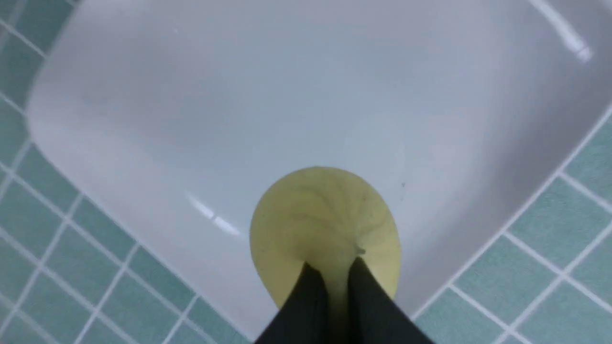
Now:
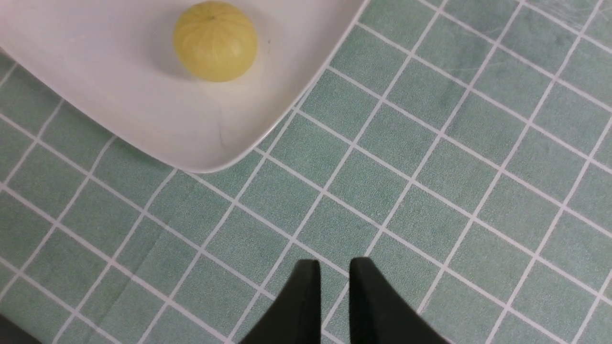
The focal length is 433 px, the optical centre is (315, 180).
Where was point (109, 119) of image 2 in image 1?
[201, 268]
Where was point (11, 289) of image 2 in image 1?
out of view
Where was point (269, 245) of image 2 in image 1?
out of view
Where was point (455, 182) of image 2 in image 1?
out of view
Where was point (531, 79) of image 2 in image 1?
out of view
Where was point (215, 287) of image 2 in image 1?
out of view
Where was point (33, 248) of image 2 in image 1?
out of view
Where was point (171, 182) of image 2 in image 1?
hidden
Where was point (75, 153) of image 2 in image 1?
[169, 283]
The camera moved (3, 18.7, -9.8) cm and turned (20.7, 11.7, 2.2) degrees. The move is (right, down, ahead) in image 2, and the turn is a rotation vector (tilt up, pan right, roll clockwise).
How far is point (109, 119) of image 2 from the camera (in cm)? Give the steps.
Match in image 1: (201, 268)
Lens distortion: small
Without the rotation = (201, 268) rotated by (-20.7, -11.7, -2.2) degrees = (77, 479)
Disparity in y = 479 - 119 = 360 px
Pixels from centre = 479 - 180 = 299 px
Depth = (focal length × move down - pixels from centre × move ahead) / disparity = (433 × 18.7 - 299 × (-9.8)) / 360 = (8097.1 - (-2930.2)) / 360 = 11027.3 / 360 = 30.6 cm
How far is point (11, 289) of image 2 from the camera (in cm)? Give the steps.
Match in image 1: out of view, so can't triangulate
Depth by eye ≈ 30.5 cm
